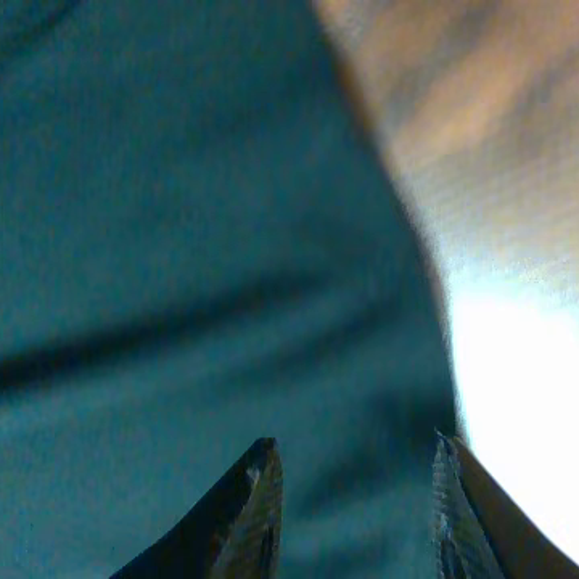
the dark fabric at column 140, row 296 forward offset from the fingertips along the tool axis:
0.090 m.
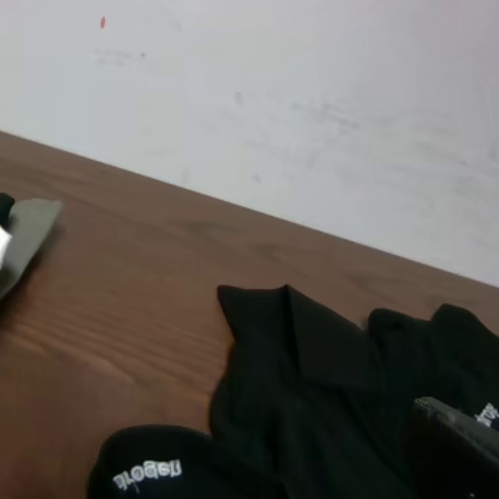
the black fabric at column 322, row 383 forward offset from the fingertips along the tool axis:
0.207 m.
